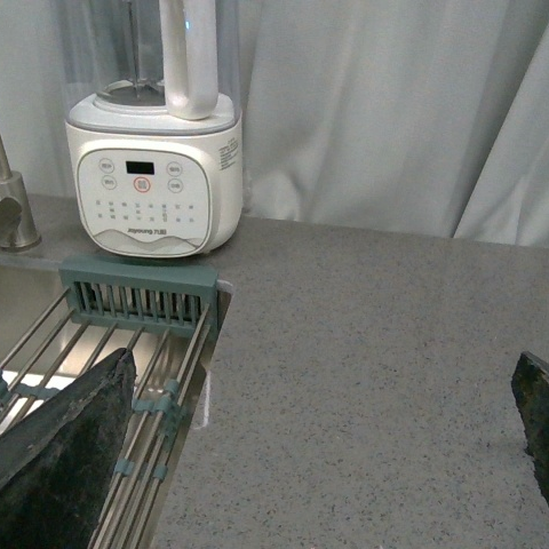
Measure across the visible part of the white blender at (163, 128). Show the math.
Actual span ≈ 18.7 cm
Edge pixels: (66, 128), (240, 128)
Span in pixels = 240 − 66 = 174 px
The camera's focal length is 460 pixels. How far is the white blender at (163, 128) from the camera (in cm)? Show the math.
Distance from the camera = focal length × actual span ÷ span in pixels = 460 × 18.7 ÷ 174 = 49.4 cm
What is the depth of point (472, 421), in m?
0.40
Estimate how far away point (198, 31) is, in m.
0.44
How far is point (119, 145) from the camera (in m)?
0.47
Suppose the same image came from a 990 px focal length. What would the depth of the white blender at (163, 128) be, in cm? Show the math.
Distance from the camera = focal length × actual span ÷ span in pixels = 990 × 18.7 ÷ 174 = 106.4 cm
